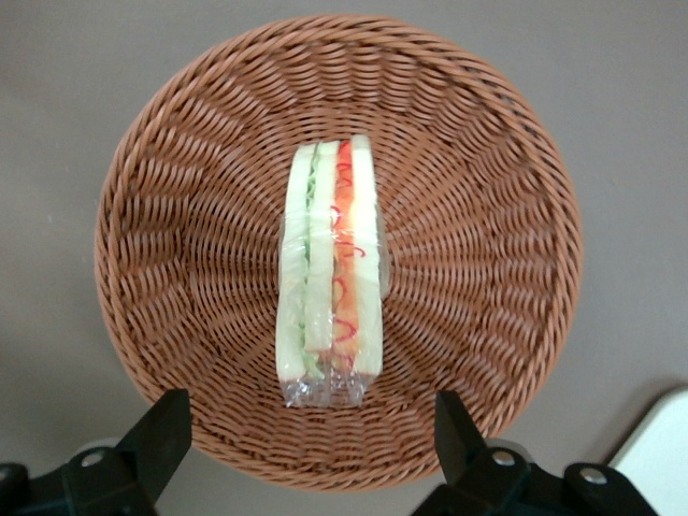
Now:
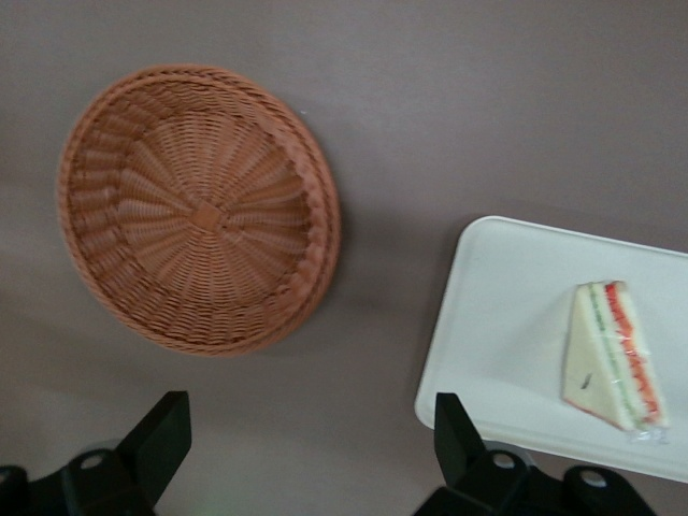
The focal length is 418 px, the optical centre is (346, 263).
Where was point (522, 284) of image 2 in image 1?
out of view
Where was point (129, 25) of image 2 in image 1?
out of view
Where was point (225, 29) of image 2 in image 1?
[471, 16]
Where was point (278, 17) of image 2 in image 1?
[552, 33]
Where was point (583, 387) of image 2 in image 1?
out of view
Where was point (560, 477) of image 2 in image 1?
on the gripper
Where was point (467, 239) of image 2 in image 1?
[663, 409]
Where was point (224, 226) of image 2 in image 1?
hidden
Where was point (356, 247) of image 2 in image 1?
hidden
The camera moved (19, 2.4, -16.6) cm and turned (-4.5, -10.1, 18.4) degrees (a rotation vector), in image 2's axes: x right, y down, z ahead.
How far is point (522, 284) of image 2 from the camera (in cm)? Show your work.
Match in image 1: out of view, so can't triangulate
Estimated depth ≈ 45.2 cm
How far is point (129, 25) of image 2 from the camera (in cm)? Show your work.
Match in image 1: out of view, so can't triangulate
Estimated depth ≈ 42.0 cm
